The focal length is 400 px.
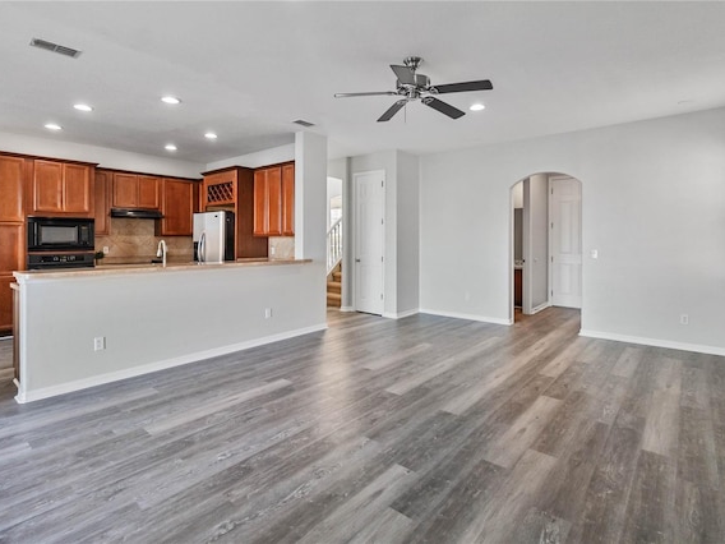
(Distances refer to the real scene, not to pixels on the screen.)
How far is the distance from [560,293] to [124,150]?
331 inches

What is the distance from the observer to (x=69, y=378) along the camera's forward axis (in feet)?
11.8

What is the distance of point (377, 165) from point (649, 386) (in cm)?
503

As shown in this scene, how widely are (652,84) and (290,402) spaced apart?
4.45 meters

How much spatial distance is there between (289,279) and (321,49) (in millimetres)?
3053

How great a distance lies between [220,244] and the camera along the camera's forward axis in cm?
656

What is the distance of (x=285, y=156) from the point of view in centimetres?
642

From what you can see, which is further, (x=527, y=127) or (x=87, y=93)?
(x=527, y=127)

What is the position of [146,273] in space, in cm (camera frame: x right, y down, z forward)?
(-217, 2, 408)

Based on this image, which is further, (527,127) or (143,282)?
(527,127)

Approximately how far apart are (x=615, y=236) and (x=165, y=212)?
7178mm

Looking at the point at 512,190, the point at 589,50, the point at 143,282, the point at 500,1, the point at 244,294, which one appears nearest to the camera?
the point at 500,1

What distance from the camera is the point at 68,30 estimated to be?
9.41 feet

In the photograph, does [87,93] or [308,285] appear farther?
[308,285]

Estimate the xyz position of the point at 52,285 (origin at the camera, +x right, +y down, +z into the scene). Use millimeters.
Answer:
(-2650, 115, 3497)

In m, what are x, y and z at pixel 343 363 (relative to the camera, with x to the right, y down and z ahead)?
(-0.20, 0.99, 4.34)

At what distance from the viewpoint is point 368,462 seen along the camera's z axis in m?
2.40

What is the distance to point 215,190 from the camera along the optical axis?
7147 millimetres

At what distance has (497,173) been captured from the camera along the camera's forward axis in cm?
625

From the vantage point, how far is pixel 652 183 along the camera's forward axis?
4885 mm

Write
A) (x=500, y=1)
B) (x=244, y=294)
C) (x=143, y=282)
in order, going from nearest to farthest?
(x=500, y=1) → (x=143, y=282) → (x=244, y=294)

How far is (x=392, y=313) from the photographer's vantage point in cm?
686

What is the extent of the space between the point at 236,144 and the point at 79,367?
12.9 ft
